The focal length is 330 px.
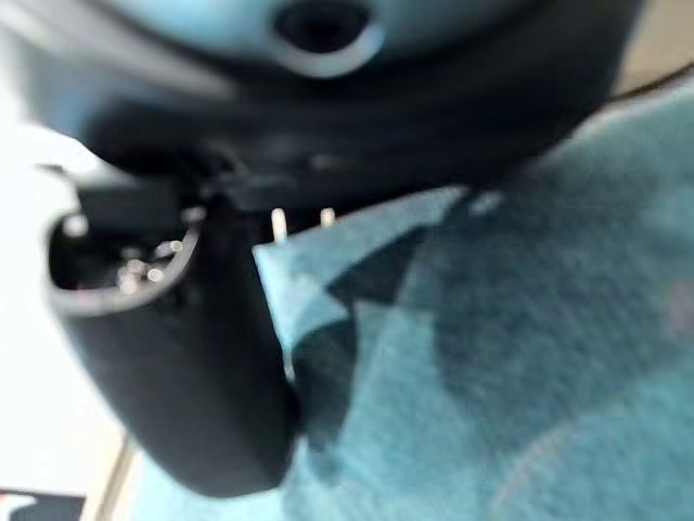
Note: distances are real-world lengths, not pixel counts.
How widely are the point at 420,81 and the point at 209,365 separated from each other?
60mm

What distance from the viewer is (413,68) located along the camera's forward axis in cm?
4.6

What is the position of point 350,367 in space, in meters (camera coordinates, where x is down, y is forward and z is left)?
(0.024, 0.080, -0.001)

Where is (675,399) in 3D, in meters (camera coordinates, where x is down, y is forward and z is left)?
(0.024, 0.061, -0.063)

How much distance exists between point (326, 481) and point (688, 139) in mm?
120

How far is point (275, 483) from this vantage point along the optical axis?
0.083 m

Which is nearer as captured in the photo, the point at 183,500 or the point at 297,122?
the point at 297,122

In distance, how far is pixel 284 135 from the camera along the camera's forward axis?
49 mm

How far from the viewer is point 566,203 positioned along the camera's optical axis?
0.078 m

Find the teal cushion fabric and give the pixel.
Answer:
(522,359)

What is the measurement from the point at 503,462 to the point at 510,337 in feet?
0.090

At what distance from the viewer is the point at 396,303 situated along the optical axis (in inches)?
3.31

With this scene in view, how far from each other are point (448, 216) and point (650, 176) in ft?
0.149

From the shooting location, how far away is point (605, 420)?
2.61 inches

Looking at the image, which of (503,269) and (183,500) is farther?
(183,500)

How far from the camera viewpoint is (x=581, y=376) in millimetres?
70

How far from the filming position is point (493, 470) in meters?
0.073

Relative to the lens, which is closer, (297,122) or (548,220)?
(297,122)
